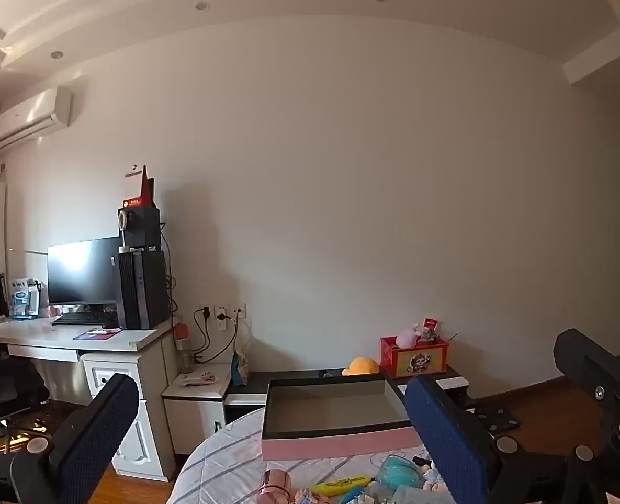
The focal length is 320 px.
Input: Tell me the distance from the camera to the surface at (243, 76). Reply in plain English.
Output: The surface at (243, 76) lies at roughly 5.6 ft from the camera.
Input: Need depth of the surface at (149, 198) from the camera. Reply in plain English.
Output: Relative to the camera, the surface at (149, 198) sits at a depth of 4.7 ft.
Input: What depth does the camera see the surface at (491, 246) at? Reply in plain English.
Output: From the lens, the surface at (491, 246) is about 5.8 ft away.
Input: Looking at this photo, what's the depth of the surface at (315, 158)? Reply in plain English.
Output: The range from the camera to the surface at (315, 158) is 5.6 ft.
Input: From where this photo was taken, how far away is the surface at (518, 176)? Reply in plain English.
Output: Measured from the camera, the surface at (518, 176) is 5.9 ft away.
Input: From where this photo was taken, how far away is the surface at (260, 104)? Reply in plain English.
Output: The distance from the camera to the surface at (260, 104) is 5.6 ft.
